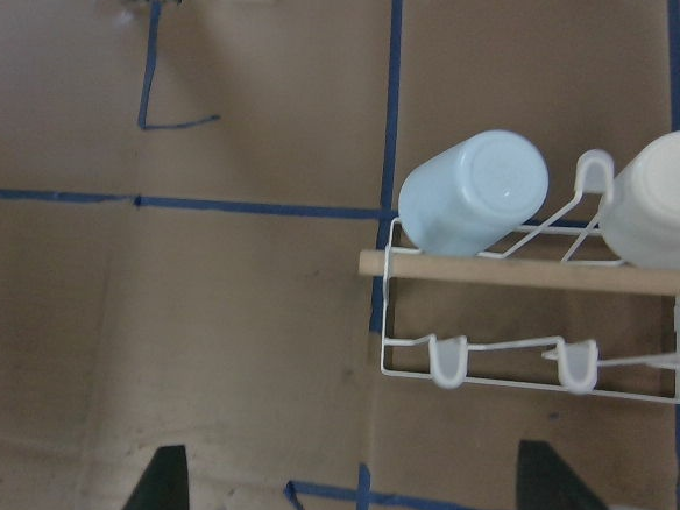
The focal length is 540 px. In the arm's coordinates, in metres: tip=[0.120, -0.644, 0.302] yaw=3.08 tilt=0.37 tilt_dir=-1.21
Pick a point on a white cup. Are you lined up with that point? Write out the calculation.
White cup: pixel (468, 196)
Where the gripper would land: (384, 409)
Error right in the image ≈ 0.059 m
Error up in the image ≈ 0.122 m
Image right, in the arm's axes = (cos(yaw), sin(yaw)) = (cos(3.08), sin(3.08)) = (-0.998, 0.062)
Image up, in the arm's axes = (-sin(yaw), cos(yaw)) = (-0.062, -0.998)
Move = error right · image right + error up · image up = 0.059 · (-0.998, 0.062) + 0.122 · (-0.062, -0.998) = (-0.066, -0.118) m
New position = tip + move = (0.120, -0.644) + (-0.066, -0.118) = (0.054, -0.762) m
Distance to move = √((-0.066)² + (-0.118)²) = 0.135 m
Lined up (within 0.02 m)? 0.135 ≥ 0.02, so no
